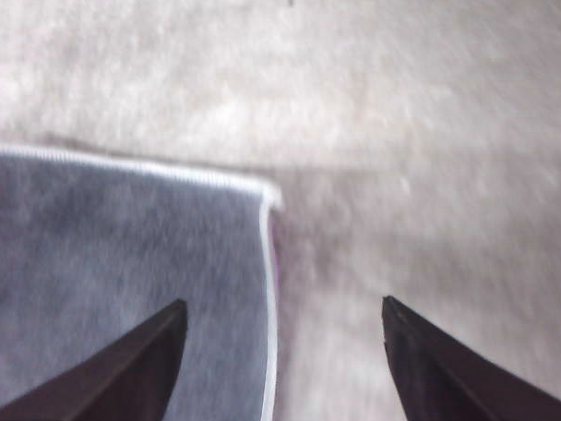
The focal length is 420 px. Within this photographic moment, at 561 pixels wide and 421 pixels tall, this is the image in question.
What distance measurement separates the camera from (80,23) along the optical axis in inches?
10.88

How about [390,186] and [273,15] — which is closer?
[390,186]

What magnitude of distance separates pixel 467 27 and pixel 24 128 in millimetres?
284

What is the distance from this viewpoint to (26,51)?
307mm

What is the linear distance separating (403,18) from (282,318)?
12.8 centimetres

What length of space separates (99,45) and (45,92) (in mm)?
57

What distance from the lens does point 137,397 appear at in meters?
0.090

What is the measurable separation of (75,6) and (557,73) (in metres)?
0.286

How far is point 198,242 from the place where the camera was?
0.199 m

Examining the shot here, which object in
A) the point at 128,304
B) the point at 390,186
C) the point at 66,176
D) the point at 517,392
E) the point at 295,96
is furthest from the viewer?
the point at 66,176

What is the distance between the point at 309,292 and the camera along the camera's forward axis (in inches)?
6.59

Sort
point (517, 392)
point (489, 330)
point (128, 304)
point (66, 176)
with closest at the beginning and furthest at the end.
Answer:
1. point (517, 392)
2. point (489, 330)
3. point (128, 304)
4. point (66, 176)

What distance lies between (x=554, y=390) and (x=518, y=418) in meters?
0.073

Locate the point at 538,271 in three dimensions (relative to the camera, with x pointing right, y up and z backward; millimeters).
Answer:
(80, -19, -130)

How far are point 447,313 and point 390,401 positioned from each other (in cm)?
3.7

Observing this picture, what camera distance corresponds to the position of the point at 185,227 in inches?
8.04

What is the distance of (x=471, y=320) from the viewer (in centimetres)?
13.7

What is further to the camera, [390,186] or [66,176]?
[66,176]

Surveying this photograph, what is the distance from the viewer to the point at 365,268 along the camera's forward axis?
15.7cm

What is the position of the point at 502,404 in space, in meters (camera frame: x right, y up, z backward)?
(0.038, -0.033, -0.071)

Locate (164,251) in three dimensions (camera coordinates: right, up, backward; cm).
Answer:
(-5.8, -2.1, -20.9)

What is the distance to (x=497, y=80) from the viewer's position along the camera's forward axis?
14.3cm

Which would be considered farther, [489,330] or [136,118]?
[136,118]
